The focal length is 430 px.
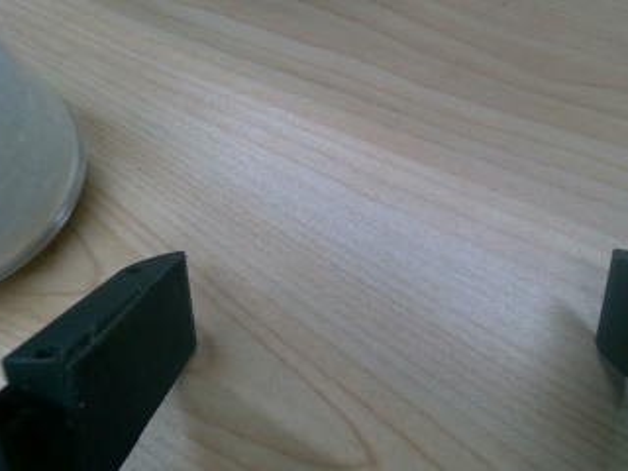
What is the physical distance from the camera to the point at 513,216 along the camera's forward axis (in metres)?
0.14

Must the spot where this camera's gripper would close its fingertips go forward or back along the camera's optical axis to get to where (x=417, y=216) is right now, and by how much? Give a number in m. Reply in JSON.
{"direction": "forward", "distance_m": 0.030}

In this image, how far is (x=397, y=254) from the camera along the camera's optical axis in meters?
0.14

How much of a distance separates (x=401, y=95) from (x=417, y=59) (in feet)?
0.07

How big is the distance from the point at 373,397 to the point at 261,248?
0.06 meters

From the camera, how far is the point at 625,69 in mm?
166

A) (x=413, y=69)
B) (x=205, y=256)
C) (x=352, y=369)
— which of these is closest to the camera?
(x=352, y=369)

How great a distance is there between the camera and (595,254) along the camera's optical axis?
12.9 cm

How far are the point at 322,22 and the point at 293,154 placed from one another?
0.250 feet

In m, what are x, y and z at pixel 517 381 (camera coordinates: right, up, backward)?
(0.056, -0.041, -0.114)

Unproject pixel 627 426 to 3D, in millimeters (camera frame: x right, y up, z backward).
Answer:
(83, -51, -106)

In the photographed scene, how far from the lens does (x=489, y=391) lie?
0.11 metres

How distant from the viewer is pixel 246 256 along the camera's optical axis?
5.49 inches

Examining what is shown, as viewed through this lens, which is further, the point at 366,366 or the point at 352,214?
the point at 352,214

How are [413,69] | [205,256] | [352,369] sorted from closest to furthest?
[352,369] < [205,256] < [413,69]

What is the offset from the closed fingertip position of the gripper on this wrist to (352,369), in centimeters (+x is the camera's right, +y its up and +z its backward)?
(-0.8, -3.1, -0.9)

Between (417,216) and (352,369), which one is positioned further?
(417,216)

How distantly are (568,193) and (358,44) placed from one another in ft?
0.35

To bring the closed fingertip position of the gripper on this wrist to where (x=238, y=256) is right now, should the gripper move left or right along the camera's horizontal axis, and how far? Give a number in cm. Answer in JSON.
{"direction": "left", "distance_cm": 4.3}

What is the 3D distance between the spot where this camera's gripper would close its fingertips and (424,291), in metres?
0.03

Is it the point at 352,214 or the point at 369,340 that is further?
the point at 352,214

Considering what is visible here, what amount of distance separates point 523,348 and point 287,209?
85mm

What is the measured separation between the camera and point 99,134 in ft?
0.56

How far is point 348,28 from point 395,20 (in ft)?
0.07

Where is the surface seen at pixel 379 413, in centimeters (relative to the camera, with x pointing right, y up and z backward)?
(1.8, -4.8, -11.4)

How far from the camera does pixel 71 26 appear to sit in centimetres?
20.3

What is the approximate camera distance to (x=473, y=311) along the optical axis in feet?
0.41
